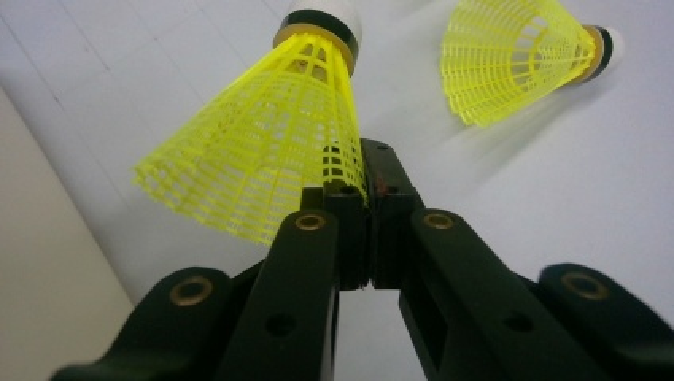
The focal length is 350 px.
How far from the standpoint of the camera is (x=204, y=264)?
16.2cm

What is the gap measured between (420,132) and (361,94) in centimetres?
3.6

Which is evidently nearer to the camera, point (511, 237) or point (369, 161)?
point (369, 161)

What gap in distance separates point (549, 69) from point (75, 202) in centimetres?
22.5

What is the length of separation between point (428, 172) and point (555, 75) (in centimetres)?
6.7

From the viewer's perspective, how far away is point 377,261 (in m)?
0.08

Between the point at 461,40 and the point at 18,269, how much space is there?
238 millimetres

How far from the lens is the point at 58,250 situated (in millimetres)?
159

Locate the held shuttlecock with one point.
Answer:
(263,151)

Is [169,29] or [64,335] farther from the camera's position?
[169,29]

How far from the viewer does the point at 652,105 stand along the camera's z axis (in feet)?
0.59

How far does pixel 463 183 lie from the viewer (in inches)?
6.71

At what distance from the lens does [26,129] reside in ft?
0.57

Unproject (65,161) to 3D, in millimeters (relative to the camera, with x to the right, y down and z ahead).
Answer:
(-136, -15, 172)

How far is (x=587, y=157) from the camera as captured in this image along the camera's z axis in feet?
0.57

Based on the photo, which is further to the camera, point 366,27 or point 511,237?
point 366,27

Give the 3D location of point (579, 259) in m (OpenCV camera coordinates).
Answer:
(0.115, 0.033, 0.162)

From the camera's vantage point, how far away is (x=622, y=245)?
163 millimetres
